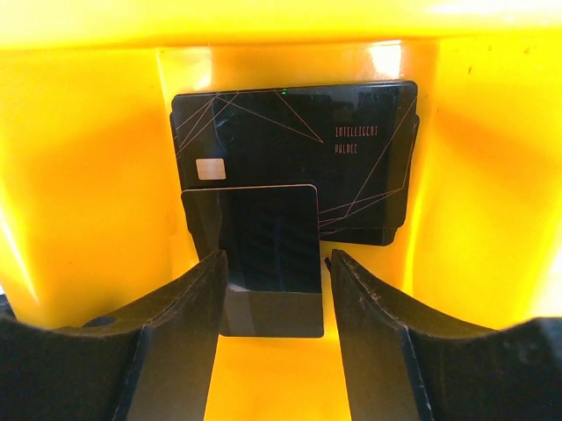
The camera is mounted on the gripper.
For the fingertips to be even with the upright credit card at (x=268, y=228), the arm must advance 0.8 cm.
